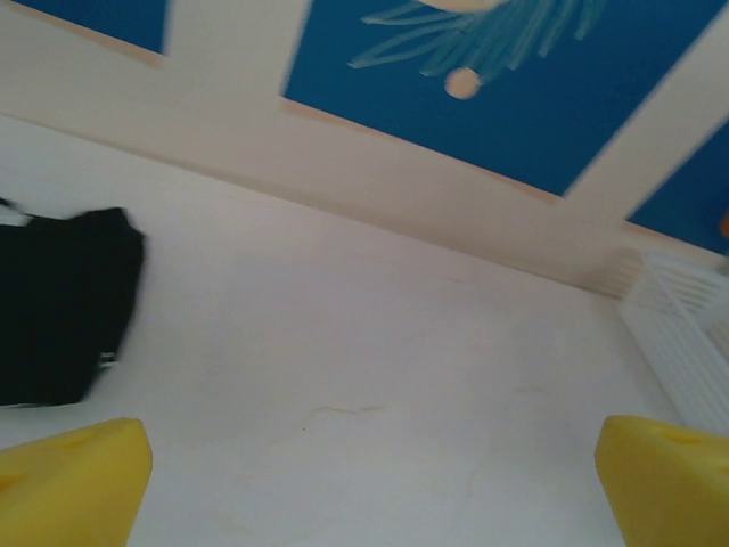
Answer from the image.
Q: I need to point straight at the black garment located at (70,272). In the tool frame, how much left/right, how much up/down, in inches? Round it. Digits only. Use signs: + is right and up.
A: [-9, -3]
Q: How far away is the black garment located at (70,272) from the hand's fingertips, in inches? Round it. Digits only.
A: 13
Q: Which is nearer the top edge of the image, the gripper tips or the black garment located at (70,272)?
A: the black garment located at (70,272)
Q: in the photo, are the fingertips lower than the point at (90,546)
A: no
